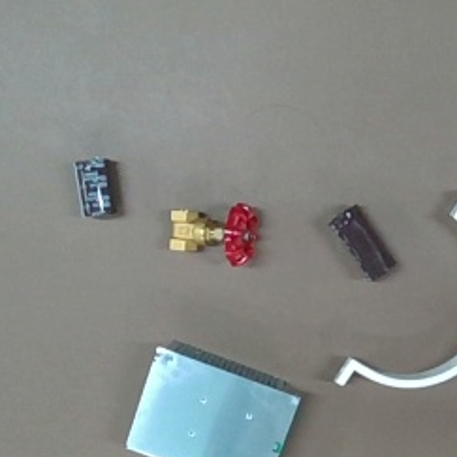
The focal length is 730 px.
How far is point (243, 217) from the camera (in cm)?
59.6
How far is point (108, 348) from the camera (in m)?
0.661
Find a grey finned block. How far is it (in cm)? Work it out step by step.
Pixel: (211, 418)
Edge pixels: (143, 392), (285, 442)
Span in pixels = sqrt((285 - 143)**2 + (442 - 392)**2) = 151 px
Actual span ~ 13.0 cm
Distance from the camera = focal length * actual span / span in pixels = 730 * 13.0 / 151 = 62.8 cm
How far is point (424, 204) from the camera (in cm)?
62.5
